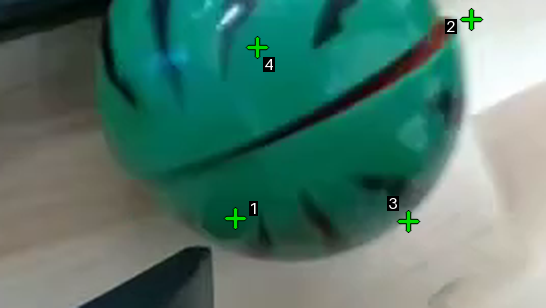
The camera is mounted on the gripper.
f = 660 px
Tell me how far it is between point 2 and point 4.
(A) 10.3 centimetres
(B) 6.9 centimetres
(A) 10.3 centimetres
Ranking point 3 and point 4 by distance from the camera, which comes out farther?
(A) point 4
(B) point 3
(B) point 3
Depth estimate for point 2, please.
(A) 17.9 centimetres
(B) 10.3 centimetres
(A) 17.9 centimetres
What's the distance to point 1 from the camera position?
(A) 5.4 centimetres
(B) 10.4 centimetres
(B) 10.4 centimetres
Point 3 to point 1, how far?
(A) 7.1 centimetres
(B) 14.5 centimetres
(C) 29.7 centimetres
(A) 7.1 centimetres
